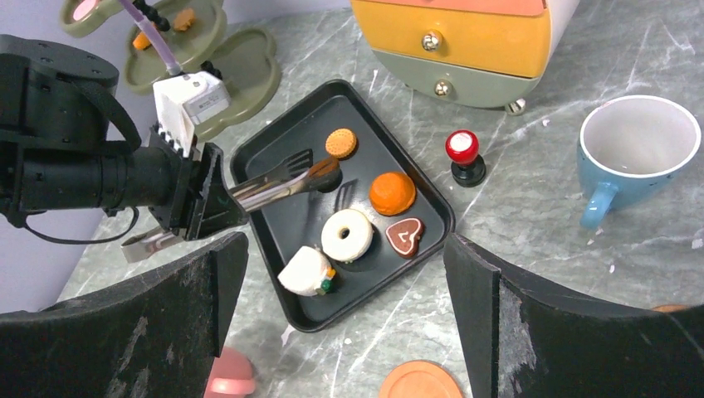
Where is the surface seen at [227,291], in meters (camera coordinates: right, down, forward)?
(-0.046, 0.033, 0.126)

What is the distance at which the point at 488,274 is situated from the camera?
98 mm

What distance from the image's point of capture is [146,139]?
78.2cm

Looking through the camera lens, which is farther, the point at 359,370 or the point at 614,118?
the point at 359,370

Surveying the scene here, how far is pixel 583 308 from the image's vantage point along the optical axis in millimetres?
68

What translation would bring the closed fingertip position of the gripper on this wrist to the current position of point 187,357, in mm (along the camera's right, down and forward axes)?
(-41, 25, -51)

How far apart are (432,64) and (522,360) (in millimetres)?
404

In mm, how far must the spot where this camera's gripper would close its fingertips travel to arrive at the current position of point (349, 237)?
303

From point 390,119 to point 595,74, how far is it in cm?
26.8

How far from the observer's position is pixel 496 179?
438mm

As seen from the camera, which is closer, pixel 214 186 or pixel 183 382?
pixel 183 382

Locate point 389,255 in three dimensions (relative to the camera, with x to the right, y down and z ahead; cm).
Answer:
(3.9, 7.3, 44.9)

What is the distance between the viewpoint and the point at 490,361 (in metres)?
0.098

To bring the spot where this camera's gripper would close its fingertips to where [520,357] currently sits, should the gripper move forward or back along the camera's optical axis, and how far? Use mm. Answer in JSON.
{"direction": "back", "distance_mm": 70}

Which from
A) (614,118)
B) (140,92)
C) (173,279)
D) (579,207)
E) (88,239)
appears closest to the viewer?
(173,279)

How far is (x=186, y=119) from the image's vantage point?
30.9 cm

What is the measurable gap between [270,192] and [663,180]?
39.1 cm

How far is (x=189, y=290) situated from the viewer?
99 millimetres

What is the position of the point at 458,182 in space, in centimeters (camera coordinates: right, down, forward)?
(12.5, -1.9, 45.0)

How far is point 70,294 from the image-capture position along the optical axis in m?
0.656

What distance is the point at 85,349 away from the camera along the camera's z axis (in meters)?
0.062

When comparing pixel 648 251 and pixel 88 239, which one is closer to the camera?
pixel 648 251

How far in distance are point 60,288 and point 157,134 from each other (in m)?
0.559

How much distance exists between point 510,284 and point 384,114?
19.03 inches

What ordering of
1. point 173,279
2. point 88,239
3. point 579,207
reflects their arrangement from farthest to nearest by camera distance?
point 88,239 → point 579,207 → point 173,279

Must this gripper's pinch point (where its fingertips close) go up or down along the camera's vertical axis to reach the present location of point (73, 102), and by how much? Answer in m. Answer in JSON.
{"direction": "up", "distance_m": 0.087}

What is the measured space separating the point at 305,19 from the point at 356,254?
530mm
